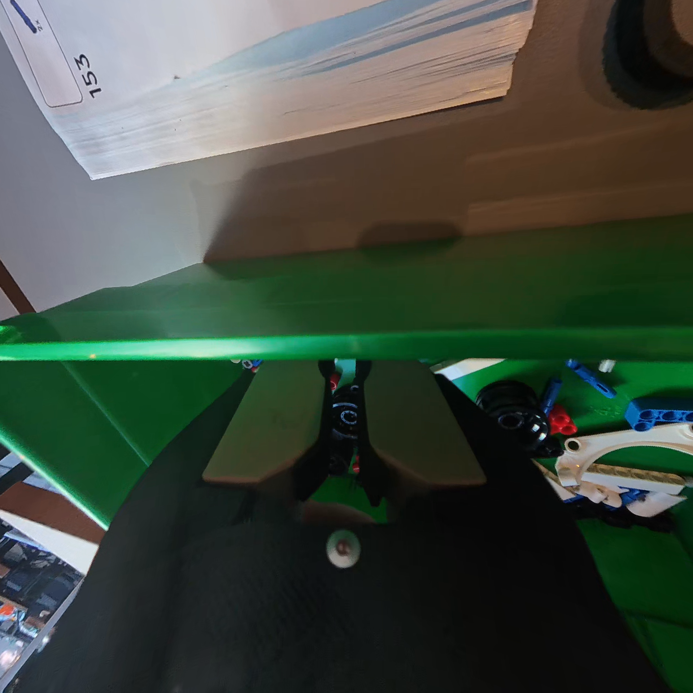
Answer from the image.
1. Out of the manual at (262, 94) and the white arch at (611, 440), which one is the farther away?
white arch
2. How far is it from the blue beam at (652, 412) over to the white arch at (611, 440) (centimetres)?
2.5
3. Roughly how far is the point at (153, 418) from the manual at (262, 94) in the actual scene (centimetres)?
14.5
4. How far into the scene is the green bin at (112, 412), counting from the camera (centimetres)?
12.2
5. Judging from the image, how far is the black wheel hub at (510, 409) from the green bin at (112, 412) (centimetres)?
17.6
6. Work out how far the black wheel hub at (510, 409) is from the camera's viewpoint. Give it in centimetres.
13.8
